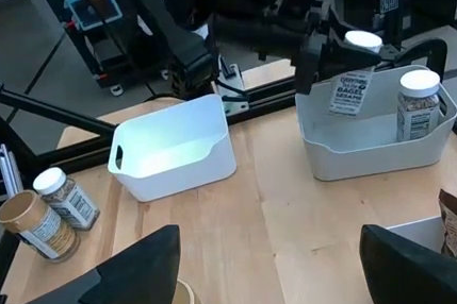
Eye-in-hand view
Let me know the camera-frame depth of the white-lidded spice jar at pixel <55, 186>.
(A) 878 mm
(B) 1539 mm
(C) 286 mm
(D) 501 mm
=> D
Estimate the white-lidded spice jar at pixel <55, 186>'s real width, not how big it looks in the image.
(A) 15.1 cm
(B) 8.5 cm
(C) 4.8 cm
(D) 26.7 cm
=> C
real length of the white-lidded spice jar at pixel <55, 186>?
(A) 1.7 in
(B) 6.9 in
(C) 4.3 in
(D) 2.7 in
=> C
